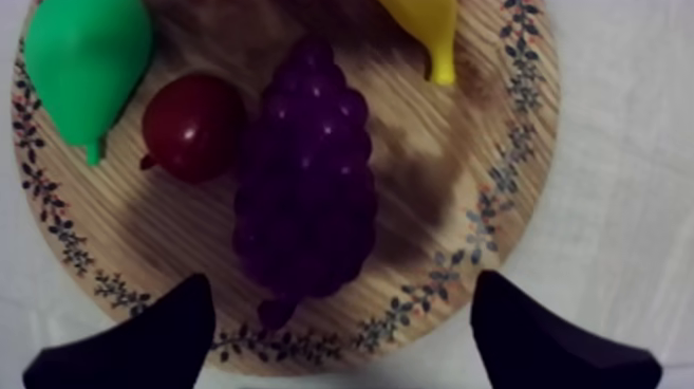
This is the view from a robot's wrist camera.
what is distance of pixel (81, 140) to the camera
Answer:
It's roughly 0.165 meters from the lens.
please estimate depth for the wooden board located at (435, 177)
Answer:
Looks like 0.194 meters.
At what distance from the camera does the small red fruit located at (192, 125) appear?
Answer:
Roughly 0.151 meters.
